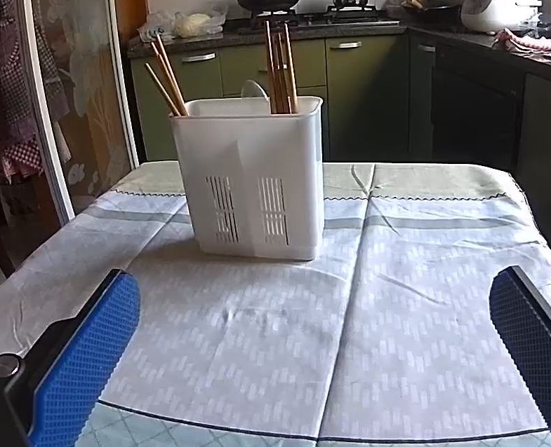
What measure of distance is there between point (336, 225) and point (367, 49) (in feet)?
5.033

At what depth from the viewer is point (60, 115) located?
108.4 centimetres

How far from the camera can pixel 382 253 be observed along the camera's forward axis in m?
0.441

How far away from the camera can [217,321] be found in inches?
14.92

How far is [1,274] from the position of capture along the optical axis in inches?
64.89

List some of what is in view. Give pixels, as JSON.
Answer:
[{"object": "leaning sticks", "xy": [172, 78]}]

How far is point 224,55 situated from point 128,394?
1.683 meters

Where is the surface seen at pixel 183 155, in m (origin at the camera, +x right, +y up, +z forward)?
(-0.090, 0.064, 0.413)

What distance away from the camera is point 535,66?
3.106ft

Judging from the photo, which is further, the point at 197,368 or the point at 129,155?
the point at 129,155

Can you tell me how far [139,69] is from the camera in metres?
1.741

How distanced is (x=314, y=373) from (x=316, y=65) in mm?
1703

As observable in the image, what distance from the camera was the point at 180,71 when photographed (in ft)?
5.812

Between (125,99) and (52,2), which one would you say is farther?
(125,99)

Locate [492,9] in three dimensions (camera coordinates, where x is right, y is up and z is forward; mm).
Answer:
(808, 780, 1320)

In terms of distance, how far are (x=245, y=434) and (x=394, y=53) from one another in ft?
6.089

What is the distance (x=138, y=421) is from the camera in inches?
11.28

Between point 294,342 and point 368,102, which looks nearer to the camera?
point 294,342
